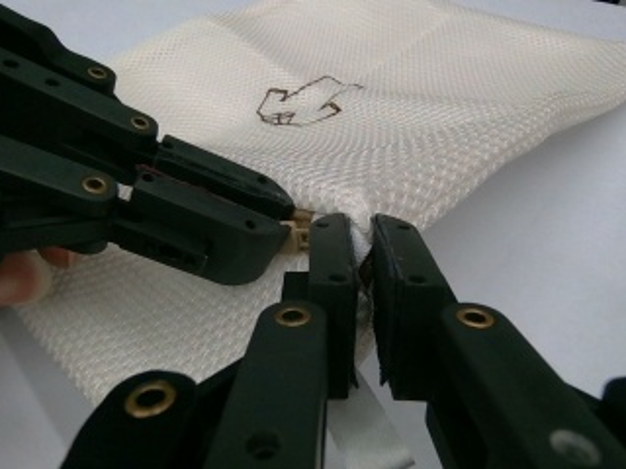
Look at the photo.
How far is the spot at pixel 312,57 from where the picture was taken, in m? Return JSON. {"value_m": 0.298}
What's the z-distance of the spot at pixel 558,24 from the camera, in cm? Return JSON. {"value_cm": 32.0}
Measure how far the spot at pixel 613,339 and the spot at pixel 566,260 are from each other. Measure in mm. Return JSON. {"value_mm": 37}
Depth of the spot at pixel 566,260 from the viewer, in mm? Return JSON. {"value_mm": 182}
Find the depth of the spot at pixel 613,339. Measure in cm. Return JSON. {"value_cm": 15.8}
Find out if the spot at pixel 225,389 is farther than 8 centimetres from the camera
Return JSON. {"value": false}
